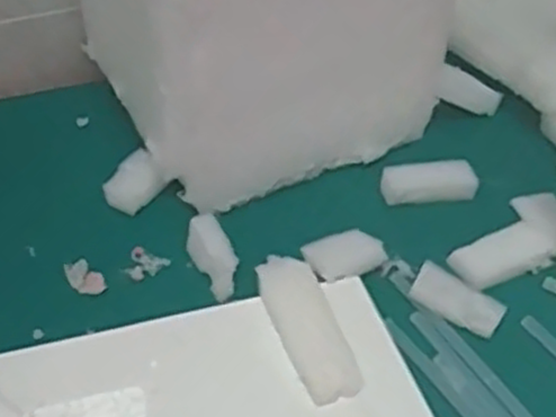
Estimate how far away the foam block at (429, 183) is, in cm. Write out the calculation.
Endpoints: (379, 186), (478, 179)
True span ≈ 7.1 cm
Span in pixels = √((478 - 379)² + (186 - 179)²) = 99 px
Focal length ≈ 820 px
Depth = focal length × true span / span in pixels = 820 × 7.1 / 99 = 58.8 cm
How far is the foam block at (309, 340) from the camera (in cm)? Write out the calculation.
Endpoints: (272, 256), (340, 398)
True span ≈ 9.6 cm
Span in pixels = √((340 - 272)² + (398 - 256)²) = 157 px
Depth = focal length × true span / span in pixels = 820 × 9.6 / 157 = 50.1 cm
